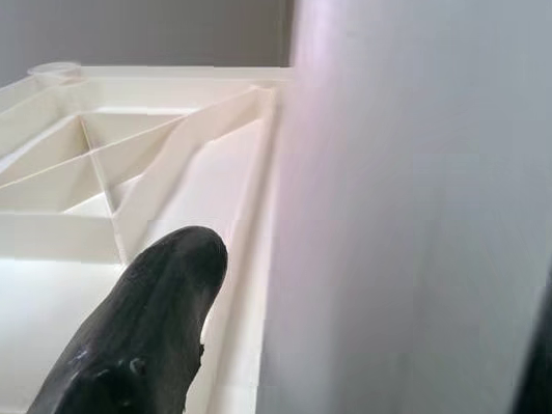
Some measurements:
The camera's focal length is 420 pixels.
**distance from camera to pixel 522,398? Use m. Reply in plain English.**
In this image, the depth of pixel 522,398 is roughly 0.062 m.

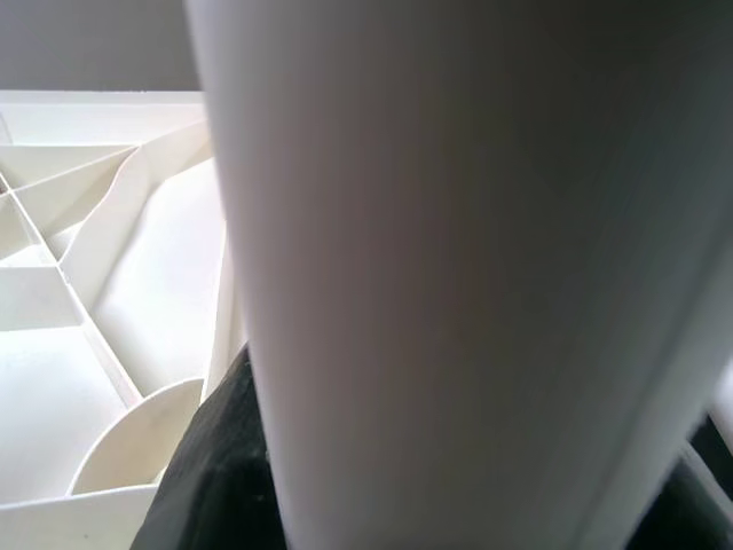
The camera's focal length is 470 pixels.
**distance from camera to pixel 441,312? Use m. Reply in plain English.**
In this image, the depth of pixel 441,312 is roughly 0.053 m.

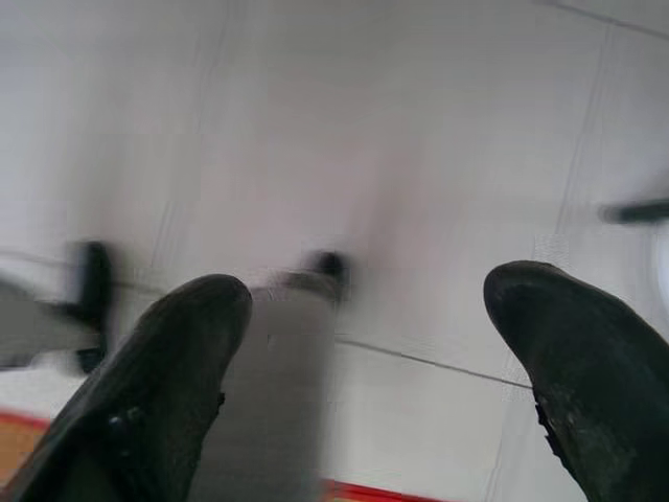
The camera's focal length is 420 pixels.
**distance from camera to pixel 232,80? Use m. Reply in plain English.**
In this image, the depth of pixel 232,80 is roughly 0.627 m.

